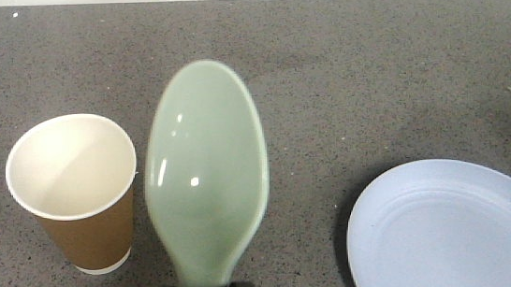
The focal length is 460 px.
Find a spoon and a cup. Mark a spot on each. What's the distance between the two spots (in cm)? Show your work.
Spoon: pixel (206, 168), depth ≈ 12.6 cm
Cup: pixel (71, 167), depth ≈ 36.8 cm
Offset across the image ≈ 10.5 cm
Depth offset = 36.8 − 12.6 = 24.2 cm
Straight-line distance = √(offset across the image² + depth offset²) = √(10.5² + 24.2²) = 26.4 cm
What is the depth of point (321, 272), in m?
0.417
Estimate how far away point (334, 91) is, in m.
0.538
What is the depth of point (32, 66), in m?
0.542
